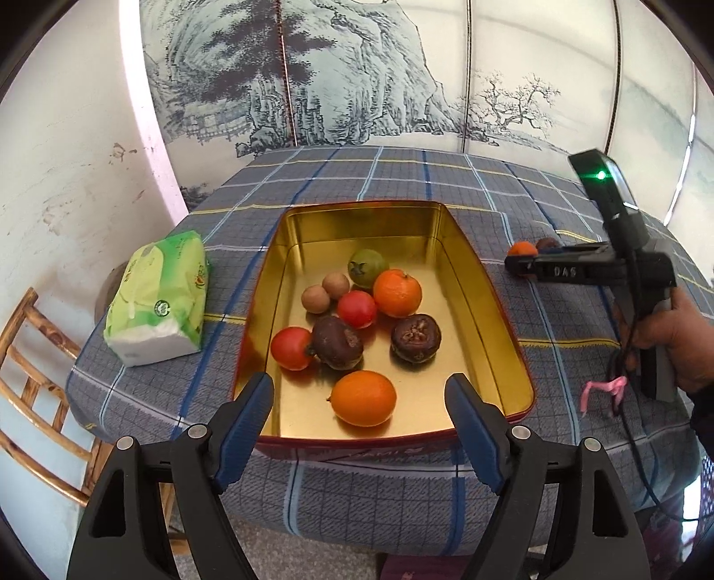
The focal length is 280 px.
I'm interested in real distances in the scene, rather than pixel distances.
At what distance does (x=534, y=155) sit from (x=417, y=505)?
888 mm

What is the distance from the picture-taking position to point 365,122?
65.0 cm

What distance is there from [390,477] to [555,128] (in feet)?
3.01

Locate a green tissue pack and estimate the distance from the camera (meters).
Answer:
(159, 299), 0.196 meters

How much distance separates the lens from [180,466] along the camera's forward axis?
0.172ft

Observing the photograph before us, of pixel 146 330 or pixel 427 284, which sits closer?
pixel 146 330

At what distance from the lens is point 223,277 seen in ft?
0.93

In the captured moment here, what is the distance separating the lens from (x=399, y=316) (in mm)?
216

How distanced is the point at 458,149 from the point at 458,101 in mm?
151

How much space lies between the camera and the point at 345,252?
29.9 centimetres

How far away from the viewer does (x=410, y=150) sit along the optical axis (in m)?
0.58

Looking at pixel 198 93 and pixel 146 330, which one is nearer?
pixel 146 330

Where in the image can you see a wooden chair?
[31, 388]

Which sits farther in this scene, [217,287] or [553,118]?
[553,118]

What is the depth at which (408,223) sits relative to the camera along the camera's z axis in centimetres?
29.9

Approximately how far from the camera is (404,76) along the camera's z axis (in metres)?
0.54

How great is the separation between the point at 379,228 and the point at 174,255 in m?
0.22

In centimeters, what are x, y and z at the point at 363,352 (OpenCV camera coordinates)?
(0.5, 4.0, 21.4)

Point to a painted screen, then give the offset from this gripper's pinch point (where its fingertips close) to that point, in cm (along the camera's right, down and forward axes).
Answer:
(357, 71), offset (-0.1, -64.0, 40.2)

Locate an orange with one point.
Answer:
[523,247]

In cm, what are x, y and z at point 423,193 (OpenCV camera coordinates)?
(10.4, -17.2, 40.4)
